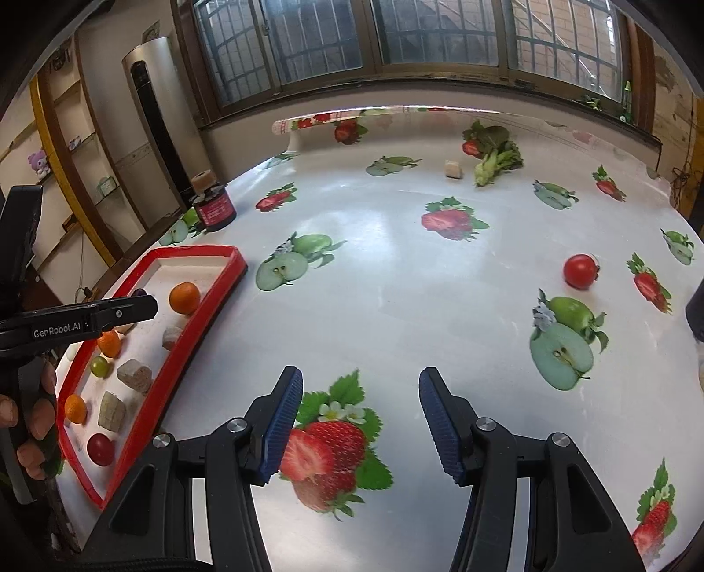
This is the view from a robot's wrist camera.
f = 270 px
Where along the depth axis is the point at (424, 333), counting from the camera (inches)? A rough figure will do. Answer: 8 inches
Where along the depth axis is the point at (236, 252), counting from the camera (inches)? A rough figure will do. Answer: 10 inches
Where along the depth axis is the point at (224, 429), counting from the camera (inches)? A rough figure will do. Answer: 3 inches
